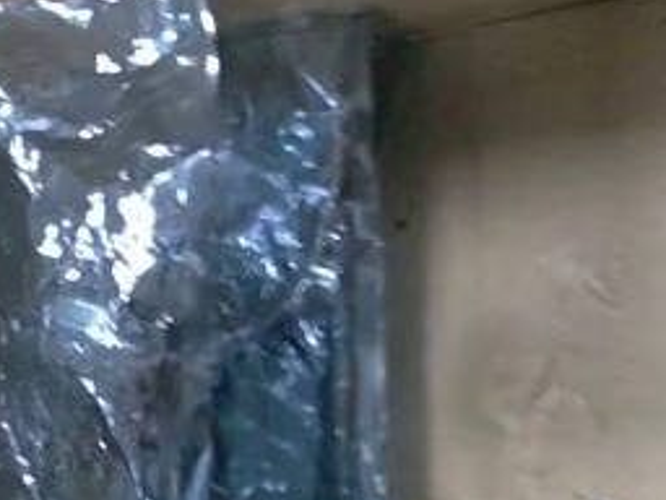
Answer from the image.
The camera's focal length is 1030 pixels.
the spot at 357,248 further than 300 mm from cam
No
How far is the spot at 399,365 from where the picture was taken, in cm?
26.0
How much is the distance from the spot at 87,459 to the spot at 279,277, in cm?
6.5
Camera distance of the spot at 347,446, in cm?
25.1
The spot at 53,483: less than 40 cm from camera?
Yes
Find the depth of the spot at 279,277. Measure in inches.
9.4
